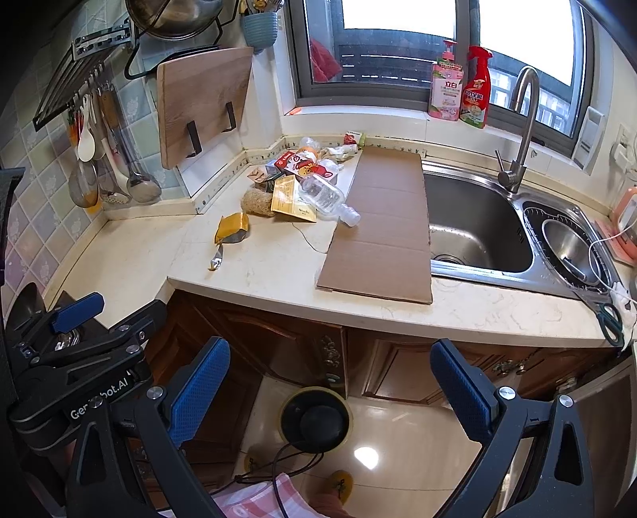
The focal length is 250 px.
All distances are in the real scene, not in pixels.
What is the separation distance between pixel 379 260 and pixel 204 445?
79.9 cm

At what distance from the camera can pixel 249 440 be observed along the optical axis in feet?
2.934

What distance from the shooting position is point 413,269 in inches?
14.90

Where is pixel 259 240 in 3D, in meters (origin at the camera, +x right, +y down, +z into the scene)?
(-0.125, -0.069, 0.459)

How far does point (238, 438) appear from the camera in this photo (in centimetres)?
85.1

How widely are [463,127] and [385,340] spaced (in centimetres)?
66.2

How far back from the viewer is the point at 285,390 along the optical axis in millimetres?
1036

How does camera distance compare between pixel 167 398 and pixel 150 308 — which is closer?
pixel 167 398

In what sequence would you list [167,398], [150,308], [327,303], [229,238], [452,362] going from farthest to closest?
[229,238] → [327,303] → [150,308] → [452,362] → [167,398]

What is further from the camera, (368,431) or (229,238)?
(368,431)

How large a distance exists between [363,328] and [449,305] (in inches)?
5.48

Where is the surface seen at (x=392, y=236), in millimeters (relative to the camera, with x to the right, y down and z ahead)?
(118, -70, 425)

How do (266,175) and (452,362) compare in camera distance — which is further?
(266,175)

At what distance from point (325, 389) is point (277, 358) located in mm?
235

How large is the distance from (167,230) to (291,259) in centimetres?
36.4

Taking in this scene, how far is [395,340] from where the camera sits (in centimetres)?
43.0

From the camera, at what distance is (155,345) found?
0.430m

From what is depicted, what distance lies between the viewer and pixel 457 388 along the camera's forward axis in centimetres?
8.0

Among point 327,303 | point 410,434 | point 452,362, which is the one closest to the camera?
point 452,362

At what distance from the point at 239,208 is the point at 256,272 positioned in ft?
0.713

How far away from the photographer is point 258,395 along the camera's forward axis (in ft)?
3.373

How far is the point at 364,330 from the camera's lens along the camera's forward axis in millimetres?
414

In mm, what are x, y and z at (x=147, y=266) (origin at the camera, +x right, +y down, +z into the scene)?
(-398, -22, 450)
